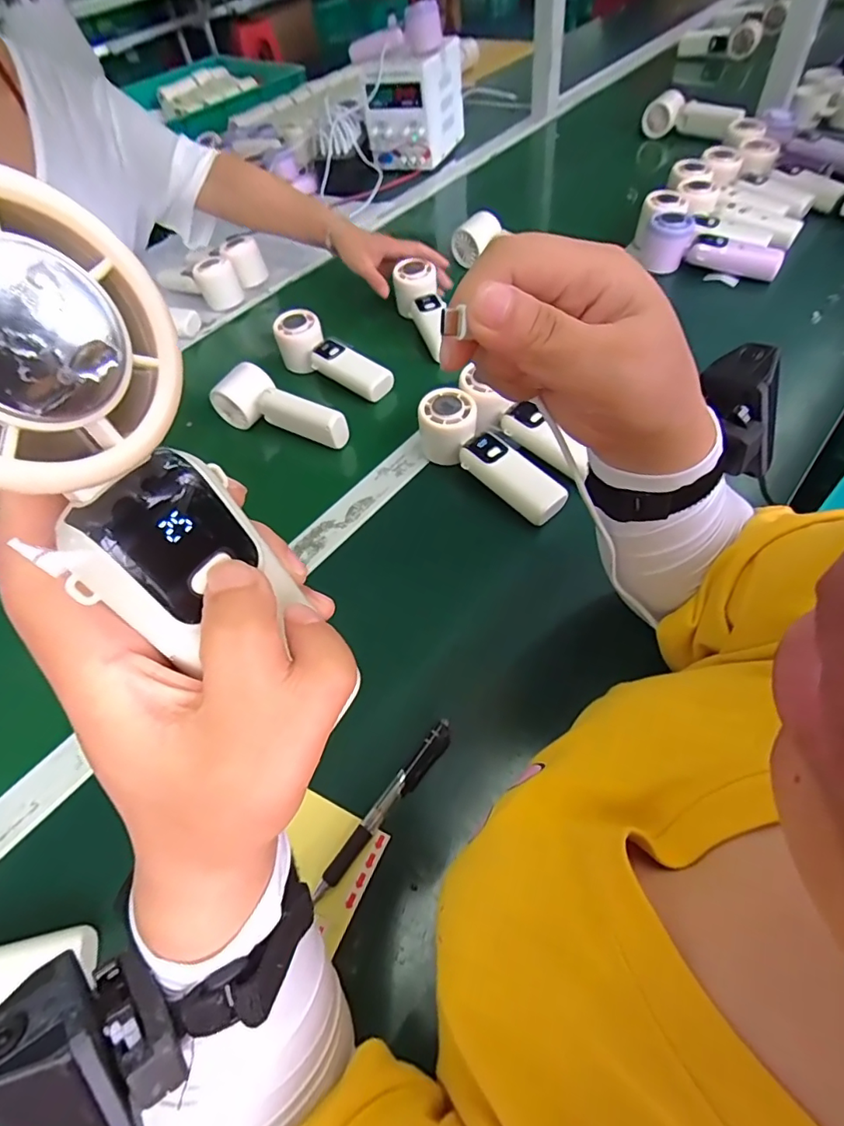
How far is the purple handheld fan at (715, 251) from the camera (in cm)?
65.8
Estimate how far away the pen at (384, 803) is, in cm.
34.2
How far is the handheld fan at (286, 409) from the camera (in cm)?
56.8
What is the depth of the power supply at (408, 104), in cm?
100.6
